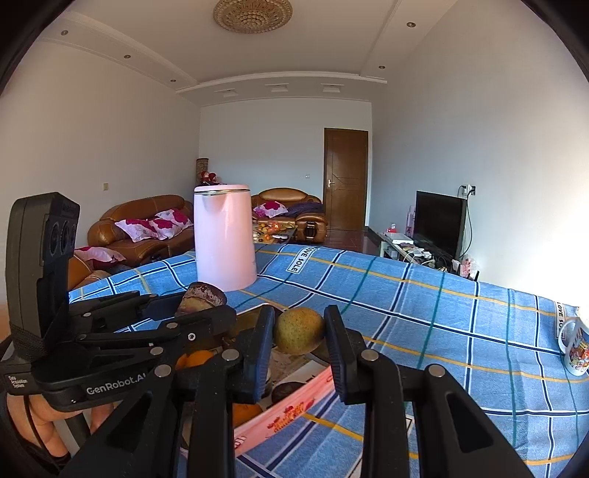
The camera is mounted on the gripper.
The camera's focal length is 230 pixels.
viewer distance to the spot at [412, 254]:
5.7ft
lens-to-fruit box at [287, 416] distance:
0.6ft
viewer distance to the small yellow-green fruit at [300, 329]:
0.3ft
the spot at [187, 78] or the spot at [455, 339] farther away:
The spot at [187, 78]
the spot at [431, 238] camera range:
5.5ft
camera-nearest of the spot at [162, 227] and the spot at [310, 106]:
The spot at [162, 227]
